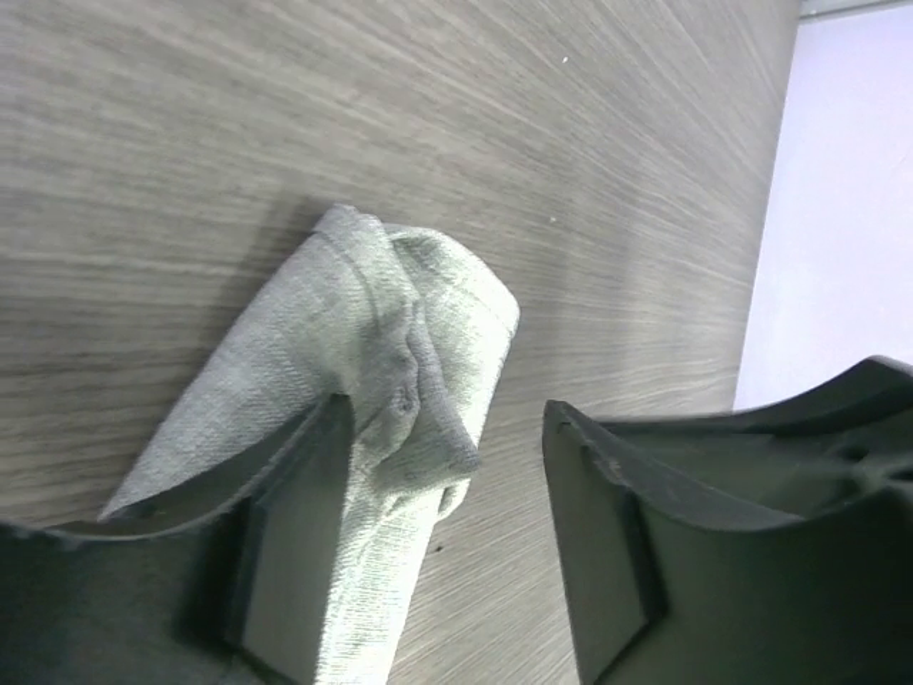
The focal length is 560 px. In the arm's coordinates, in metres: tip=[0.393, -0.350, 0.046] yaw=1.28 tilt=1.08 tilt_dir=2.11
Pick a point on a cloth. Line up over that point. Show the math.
Cloth: pixel (388, 314)
Spot straight below the gripper: (445, 414)
Offset right in the picture ≈ -0.008 m
Offset up in the picture ≈ 0.027 m
Picture right, in the arm's axes = (cos(yaw), sin(yaw)) = (cos(1.28), sin(1.28)) = (0.287, 0.958)
Picture up, in the arm's axes = (-sin(yaw), cos(yaw)) = (-0.958, 0.287)
Move = offset right * picture right + offset up * picture up = -0.008 * (0.287, 0.958) + 0.027 * (-0.958, 0.287) = (-0.028, 0.000) m
New position = tip + move = (0.393, -0.350) + (-0.028, 0.000) = (0.365, -0.350) m
Length of the move = sqrt((-0.028)^2 + 0.000^2) = 0.028 m
Lined up already (within 0.02 m)? 0.028 >= 0.02, so no
